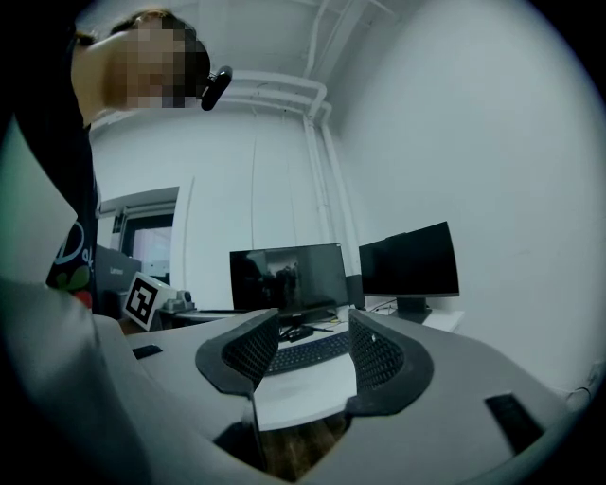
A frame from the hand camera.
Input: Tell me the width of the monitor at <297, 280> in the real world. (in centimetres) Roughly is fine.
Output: around 35 cm
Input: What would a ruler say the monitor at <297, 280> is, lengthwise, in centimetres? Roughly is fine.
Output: around 61 cm
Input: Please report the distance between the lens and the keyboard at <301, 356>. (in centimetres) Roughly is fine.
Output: around 44 cm
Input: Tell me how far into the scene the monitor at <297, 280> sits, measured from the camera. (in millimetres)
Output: around 736 mm
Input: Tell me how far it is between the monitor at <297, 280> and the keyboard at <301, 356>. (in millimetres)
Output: around 366 mm
